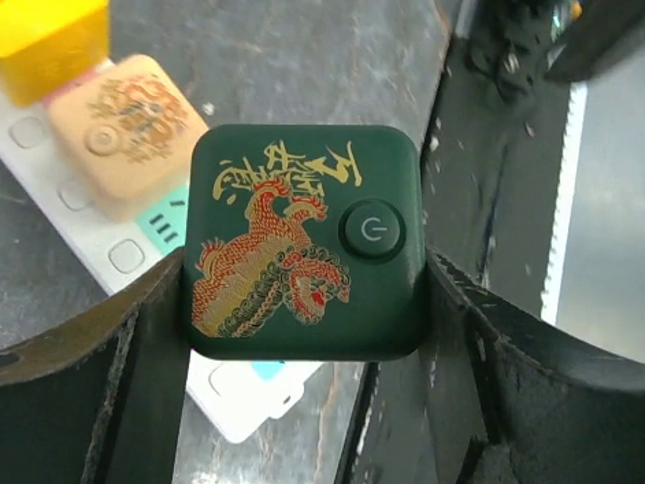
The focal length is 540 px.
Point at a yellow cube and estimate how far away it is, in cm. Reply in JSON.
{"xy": [23, 6], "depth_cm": 23.7}
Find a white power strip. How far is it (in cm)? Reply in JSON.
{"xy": [240, 394], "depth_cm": 28.4}
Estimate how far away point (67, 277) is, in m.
0.298
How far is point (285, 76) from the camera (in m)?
0.371
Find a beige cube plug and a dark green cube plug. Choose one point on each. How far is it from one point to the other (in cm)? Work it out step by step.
Beige cube plug: pixel (128, 129), depth ≈ 23.9 cm
Dark green cube plug: pixel (303, 266), depth ≈ 12.1 cm
Offset in the image plane ≈ 9.1 cm
Depth offset = 23.9 − 12.1 = 11.8 cm
Total distance = √(offset in the image plane² + depth offset²) = √(9.1² + 11.8²) = 14.9 cm
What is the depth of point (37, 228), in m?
0.299
